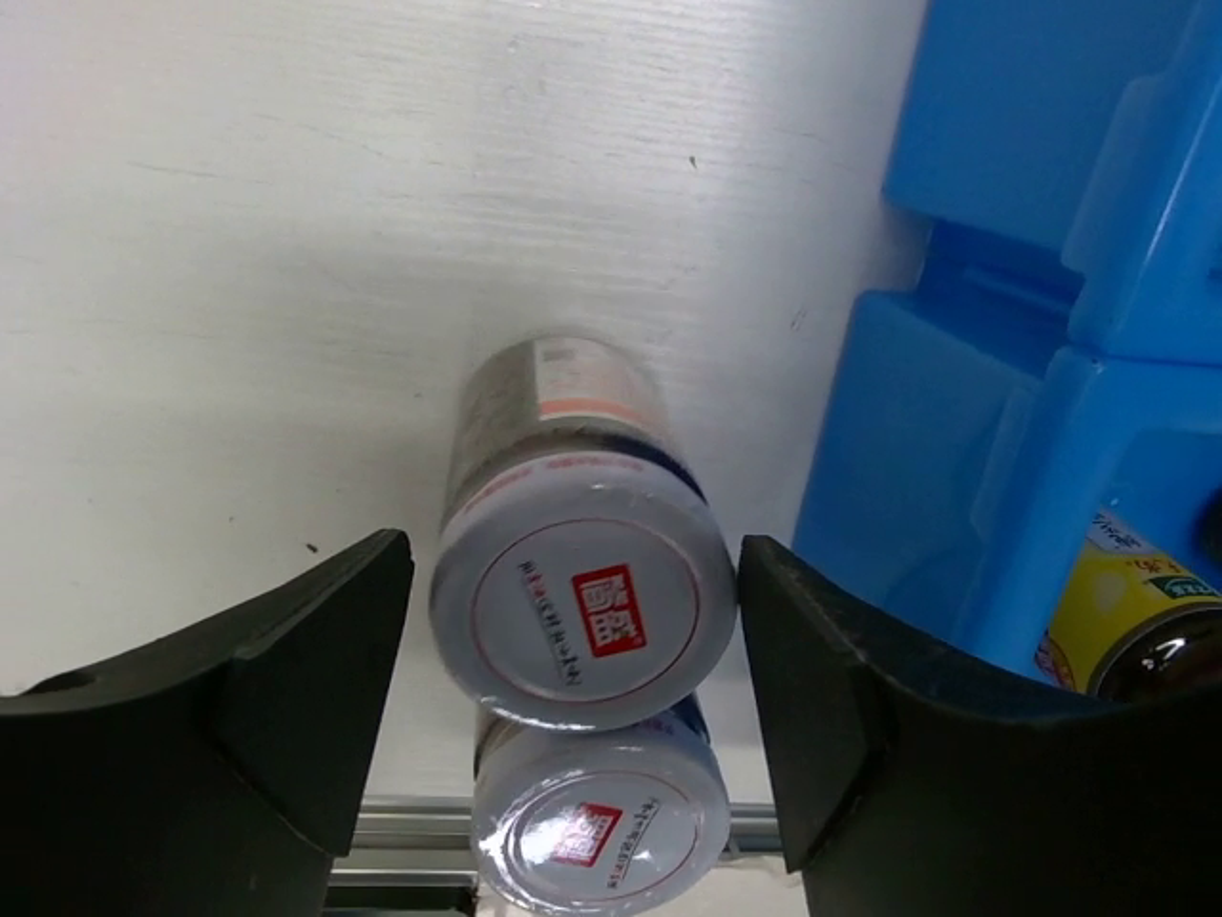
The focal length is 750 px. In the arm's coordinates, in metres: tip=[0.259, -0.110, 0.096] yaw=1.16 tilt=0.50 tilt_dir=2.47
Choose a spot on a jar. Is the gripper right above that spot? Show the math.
Jar: pixel (583, 606)
Spot straight below the gripper: (569, 550)
Offset right in the image ≈ 0.002 m
Offset up in the image ≈ -0.007 m
Image right, in the arm's axes = (cos(yaw), sin(yaw)) = (cos(1.16), sin(1.16)) = (0.399, 0.917)
Image up, in the arm's axes = (-sin(yaw), cos(yaw)) = (-0.917, 0.399)
Move = offset right · image right + offset up · image up = 0.002 · (0.399, 0.917) + (-0.007) · (-0.917, 0.399) = (0.007, -0.001) m
Target = tip + move = (0.259, -0.110) + (0.007, -0.001) = (0.266, -0.111) m
Distance to move = √(0.007² + (-0.001)²) = 0.007 m
Lined up (within 0.02 m)? 0.007 < 0.02, so yes
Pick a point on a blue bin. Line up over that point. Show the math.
Blue bin: pixel (1024, 392)
Spot straight below the gripper: (569, 550)
Offset right in the image ≈ 0.078 m
Offset up in the image ≈ 0.035 m
Image right, in the arm's axes = (cos(yaw), sin(yaw)) = (cos(1.16), sin(1.16)) = (0.399, 0.917)
Image up, in the arm's axes = (-sin(yaw), cos(yaw)) = (-0.917, 0.399)
Move = offset right · image right + offset up · image up = 0.078 · (0.399, 0.917) + 0.035 · (-0.917, 0.399) = (-0.001, 0.085) m
Target = tip + move = (0.259, -0.110) + (-0.001, 0.085) = (0.258, -0.025) m
Distance to move = √((-0.001)² + 0.085²) = 0.085 m
Lined up already (within 0.02 m)? 0.085 ≥ 0.02, so no
